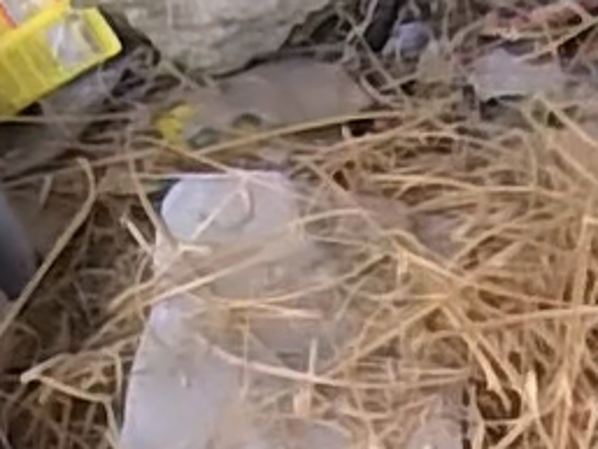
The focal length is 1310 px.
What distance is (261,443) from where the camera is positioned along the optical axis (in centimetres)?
73.6

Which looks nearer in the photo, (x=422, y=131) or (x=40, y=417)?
(x=40, y=417)

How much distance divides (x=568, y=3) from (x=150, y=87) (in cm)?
35.7

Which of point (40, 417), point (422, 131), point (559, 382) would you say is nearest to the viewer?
point (559, 382)

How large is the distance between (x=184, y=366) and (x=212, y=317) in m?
0.04

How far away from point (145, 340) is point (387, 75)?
366 mm

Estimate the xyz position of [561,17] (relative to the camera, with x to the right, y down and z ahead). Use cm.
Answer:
(21.7, -17.1, 110.6)

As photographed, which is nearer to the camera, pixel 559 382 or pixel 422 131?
pixel 559 382

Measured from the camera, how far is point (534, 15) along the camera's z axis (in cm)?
111.3

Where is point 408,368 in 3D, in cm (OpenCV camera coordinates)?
(6.2, 8.2, 74.3)

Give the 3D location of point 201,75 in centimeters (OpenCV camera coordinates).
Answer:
(-7.9, -12.0, 106.2)

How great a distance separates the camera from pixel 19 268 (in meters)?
0.81

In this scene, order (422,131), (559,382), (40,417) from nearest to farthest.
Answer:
(559,382) → (40,417) → (422,131)

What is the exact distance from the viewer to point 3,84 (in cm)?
104.3

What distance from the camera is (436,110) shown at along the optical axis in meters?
1.01

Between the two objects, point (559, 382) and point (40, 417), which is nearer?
point (559, 382)

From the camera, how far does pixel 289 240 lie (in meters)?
0.80

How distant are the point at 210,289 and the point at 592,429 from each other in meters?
0.24

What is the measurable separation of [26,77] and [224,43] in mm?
162

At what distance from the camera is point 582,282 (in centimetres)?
79.8

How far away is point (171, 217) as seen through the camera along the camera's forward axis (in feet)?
2.80

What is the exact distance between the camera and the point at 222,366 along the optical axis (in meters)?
0.77
